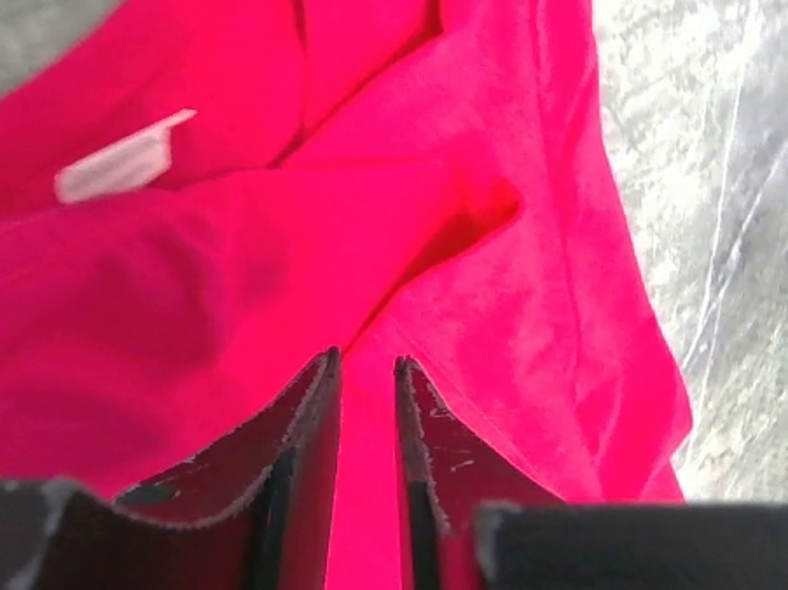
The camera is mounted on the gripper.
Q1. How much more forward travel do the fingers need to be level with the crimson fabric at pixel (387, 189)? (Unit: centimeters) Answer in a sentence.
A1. Measured along the approach axis, the fingertips are short of the crimson fabric by 6.4 centimetres.

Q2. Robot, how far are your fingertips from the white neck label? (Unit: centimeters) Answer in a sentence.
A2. Right now, the white neck label is 7.0 centimetres from the gripper tips.

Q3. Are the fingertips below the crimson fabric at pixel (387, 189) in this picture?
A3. Yes.

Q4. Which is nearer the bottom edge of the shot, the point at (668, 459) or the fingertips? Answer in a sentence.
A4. The point at (668, 459) is nearer the bottom of the shot than the fingertips.

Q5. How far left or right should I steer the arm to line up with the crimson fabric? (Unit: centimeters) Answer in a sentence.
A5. Centering the tool tip on the crimson fabric calls for a sideways translation of 0.3 centimetres to the right.

